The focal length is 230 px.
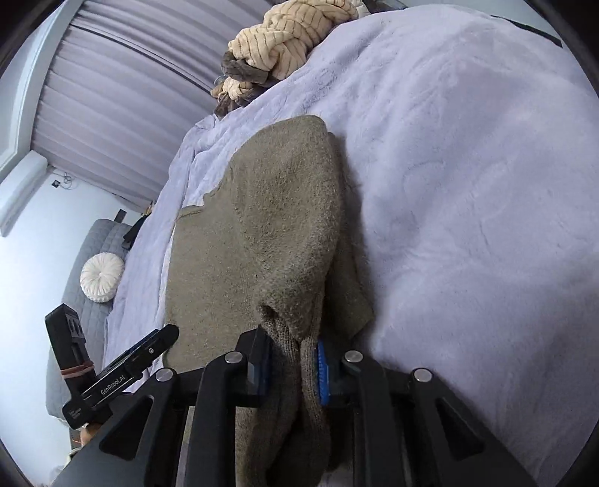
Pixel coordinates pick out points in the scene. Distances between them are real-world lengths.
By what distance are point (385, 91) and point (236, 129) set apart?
0.354 m

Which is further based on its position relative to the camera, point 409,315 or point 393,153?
point 393,153

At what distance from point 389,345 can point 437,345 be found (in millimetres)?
22

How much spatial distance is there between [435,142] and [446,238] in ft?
0.151

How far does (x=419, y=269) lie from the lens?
0.284ft

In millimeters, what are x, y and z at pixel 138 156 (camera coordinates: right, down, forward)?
(-1361, -878, 1541)

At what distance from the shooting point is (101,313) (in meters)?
1.111

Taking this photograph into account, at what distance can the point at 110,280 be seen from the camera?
1.163 metres

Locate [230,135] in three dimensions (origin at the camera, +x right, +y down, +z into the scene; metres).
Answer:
(-0.131, -0.249, 0.414)

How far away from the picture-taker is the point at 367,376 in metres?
0.066

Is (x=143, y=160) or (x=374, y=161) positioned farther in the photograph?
(x=143, y=160)

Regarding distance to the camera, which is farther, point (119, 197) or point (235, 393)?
point (119, 197)

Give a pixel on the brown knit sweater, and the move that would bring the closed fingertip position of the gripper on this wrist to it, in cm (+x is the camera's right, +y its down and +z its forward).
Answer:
(270,224), offset (-1.6, -5.7, 1.4)

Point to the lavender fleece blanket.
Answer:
[467,187]

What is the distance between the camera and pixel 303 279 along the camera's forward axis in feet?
0.308

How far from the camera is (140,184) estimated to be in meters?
1.798

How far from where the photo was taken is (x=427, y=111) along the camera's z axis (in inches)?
3.32

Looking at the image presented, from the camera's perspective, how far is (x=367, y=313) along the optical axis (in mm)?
99

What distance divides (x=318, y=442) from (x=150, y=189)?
240.1cm
